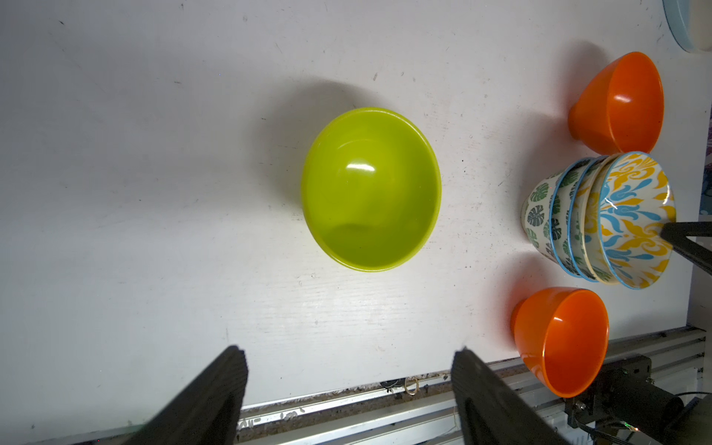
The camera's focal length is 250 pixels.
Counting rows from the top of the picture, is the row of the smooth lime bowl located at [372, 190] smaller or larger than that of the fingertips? smaller
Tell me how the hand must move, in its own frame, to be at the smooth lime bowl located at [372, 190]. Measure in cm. right: 1.8, up: 0.6 and forward: 15.1
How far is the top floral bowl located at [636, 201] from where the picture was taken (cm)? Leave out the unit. 26.4
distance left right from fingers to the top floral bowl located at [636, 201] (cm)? right: 30.2
